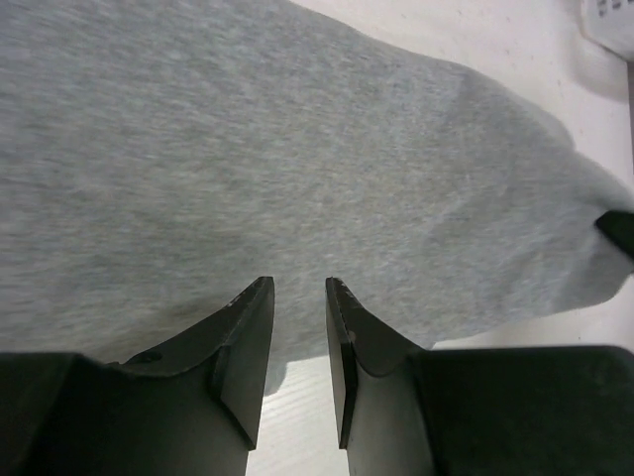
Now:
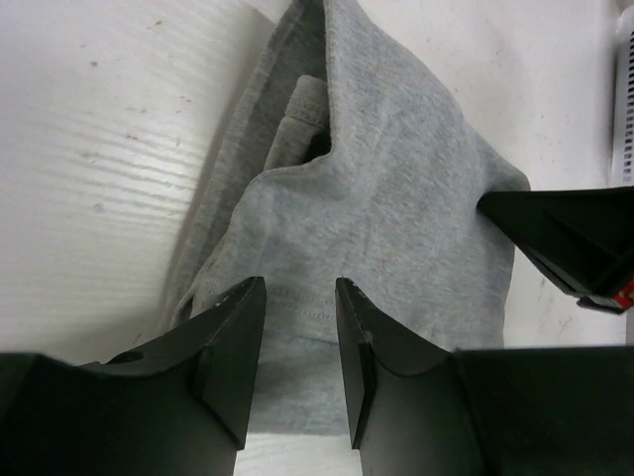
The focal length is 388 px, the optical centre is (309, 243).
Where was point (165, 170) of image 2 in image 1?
moved
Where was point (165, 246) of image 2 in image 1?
moved
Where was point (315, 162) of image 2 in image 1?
moved
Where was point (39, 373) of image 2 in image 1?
on the gripper
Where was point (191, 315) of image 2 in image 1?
on the gripper
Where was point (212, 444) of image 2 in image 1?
on the gripper
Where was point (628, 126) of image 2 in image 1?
out of view
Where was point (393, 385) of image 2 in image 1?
on the gripper
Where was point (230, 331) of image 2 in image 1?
on the gripper
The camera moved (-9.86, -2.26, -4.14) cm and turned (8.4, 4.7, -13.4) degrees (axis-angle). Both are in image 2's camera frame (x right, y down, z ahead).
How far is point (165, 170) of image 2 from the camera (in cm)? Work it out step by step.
Same point in image 1: it moved, so can't triangulate
Depth ≈ 13.7 cm
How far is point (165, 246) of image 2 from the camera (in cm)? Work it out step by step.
Same point in image 1: it moved, so can't triangulate
Depth ≈ 13.8 cm
